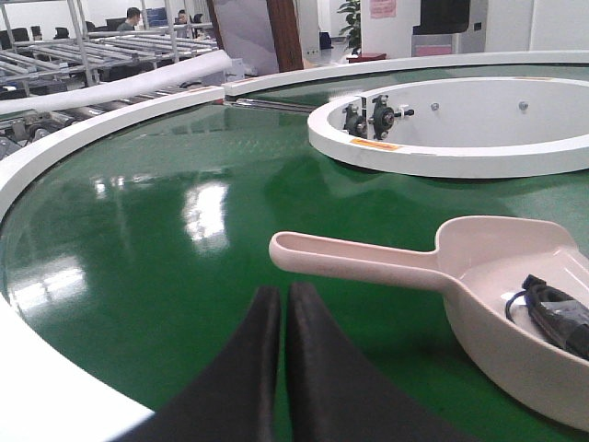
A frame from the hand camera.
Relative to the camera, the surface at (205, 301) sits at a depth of 41.7 centimeters.
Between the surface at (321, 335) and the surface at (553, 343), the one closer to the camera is the surface at (321, 335).
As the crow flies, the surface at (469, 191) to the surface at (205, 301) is 37.5 centimeters.
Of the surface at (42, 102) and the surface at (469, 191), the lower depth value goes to the surface at (469, 191).
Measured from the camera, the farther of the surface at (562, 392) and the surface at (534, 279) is the surface at (534, 279).
